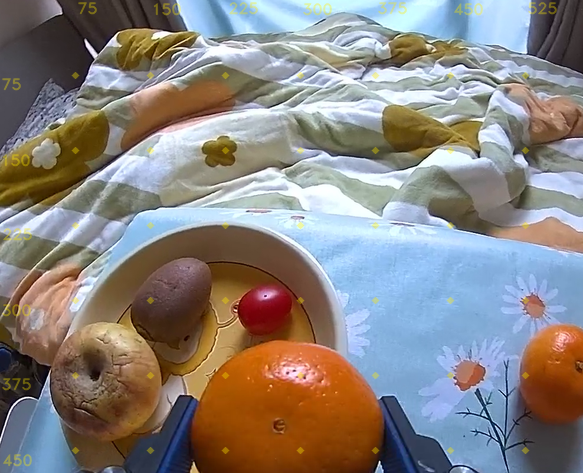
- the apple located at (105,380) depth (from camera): 168 millimetres.
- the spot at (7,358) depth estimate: 163 millimetres.
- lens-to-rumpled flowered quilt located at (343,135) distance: 632 millimetres.
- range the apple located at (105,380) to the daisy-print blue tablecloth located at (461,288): 235 millimetres.
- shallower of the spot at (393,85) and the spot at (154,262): The spot at (154,262).
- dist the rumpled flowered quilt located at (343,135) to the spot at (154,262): 462 millimetres.
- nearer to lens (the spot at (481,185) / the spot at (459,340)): The spot at (459,340).
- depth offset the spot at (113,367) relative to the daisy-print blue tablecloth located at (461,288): -61 millimetres.
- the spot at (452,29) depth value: 1107 millimetres.
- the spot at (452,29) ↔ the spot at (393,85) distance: 633 millimetres.
